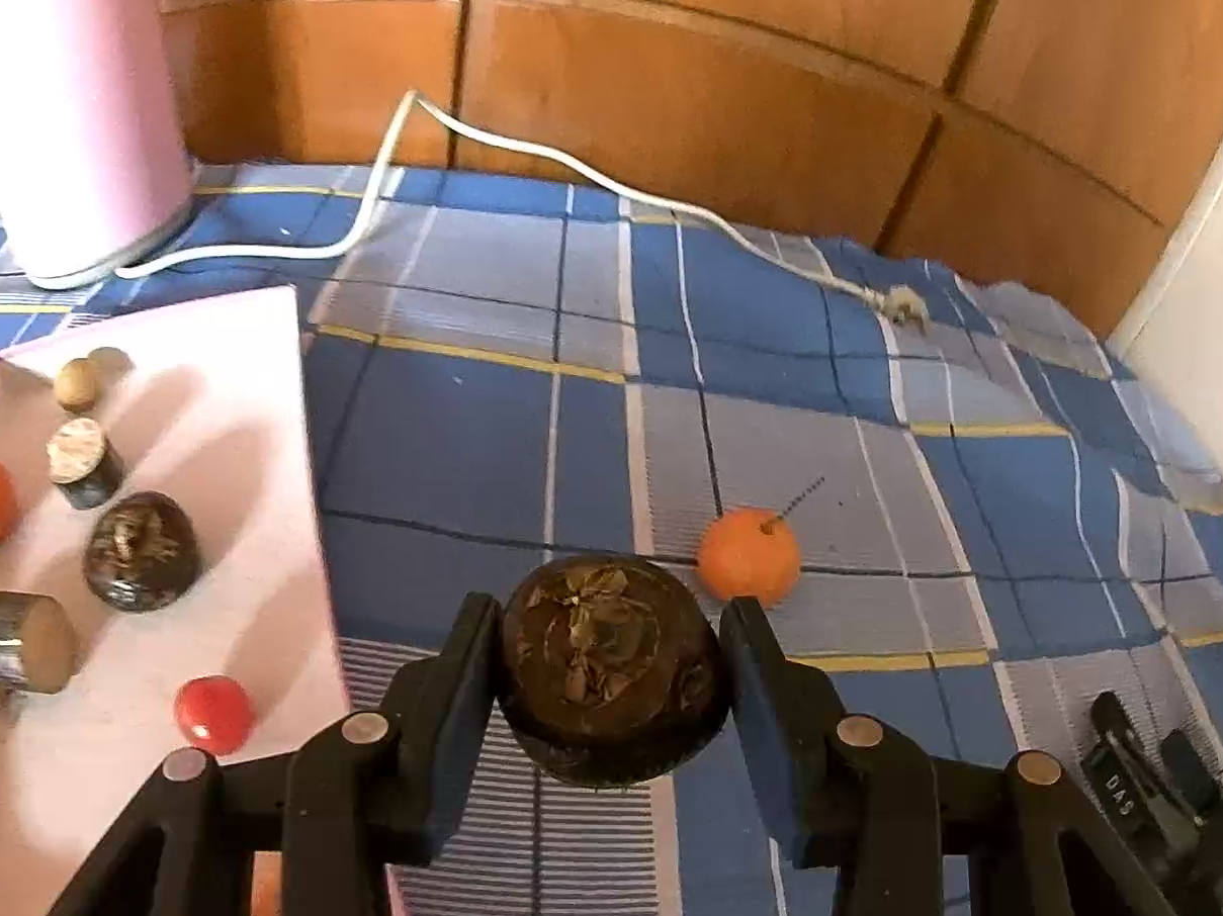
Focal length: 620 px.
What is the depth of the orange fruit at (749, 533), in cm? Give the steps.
True size: about 3.7 cm
Edge pixels: (709, 523), (799, 546)
Size in the image = sqrt((799 - 709)^2 + (546 - 523)^2) = 93 px
Distance = focal length * true size / size in the image = 620 * 3.7 / 93 = 24.7 cm
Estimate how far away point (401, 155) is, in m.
0.446
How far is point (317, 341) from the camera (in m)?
0.290
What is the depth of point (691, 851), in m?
0.169
